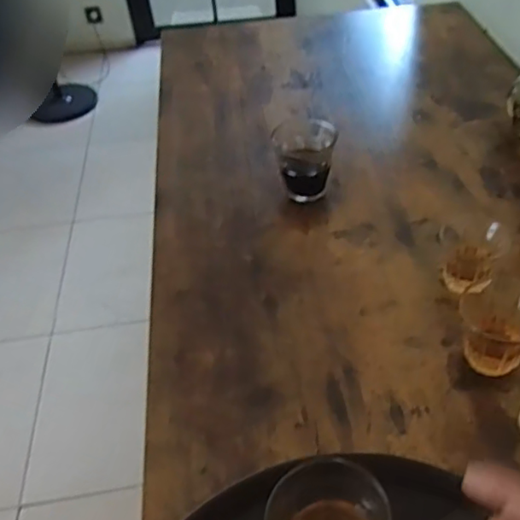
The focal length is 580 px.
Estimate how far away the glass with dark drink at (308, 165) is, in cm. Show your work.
Endpoints: (304, 118), (304, 202)
Physical span ~ 10.6 cm
Apparent span = 202 - 118 = 84 px
Depth = focal length * physical span / apparent span = 580 * 10.6 / 84 = 73.2 cm
